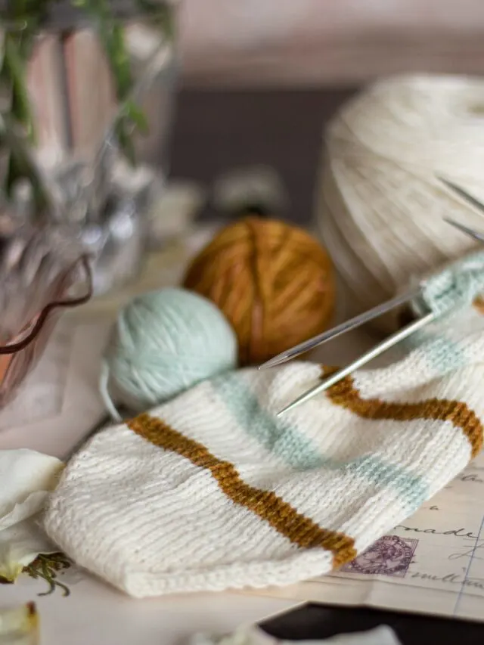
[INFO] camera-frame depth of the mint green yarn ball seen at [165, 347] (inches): 19.5
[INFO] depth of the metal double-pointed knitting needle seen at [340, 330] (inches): 18.8
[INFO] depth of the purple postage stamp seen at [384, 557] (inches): 17.1
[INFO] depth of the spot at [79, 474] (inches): 17.7
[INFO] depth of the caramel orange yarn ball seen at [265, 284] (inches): 20.8
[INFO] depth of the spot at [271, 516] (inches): 17.2
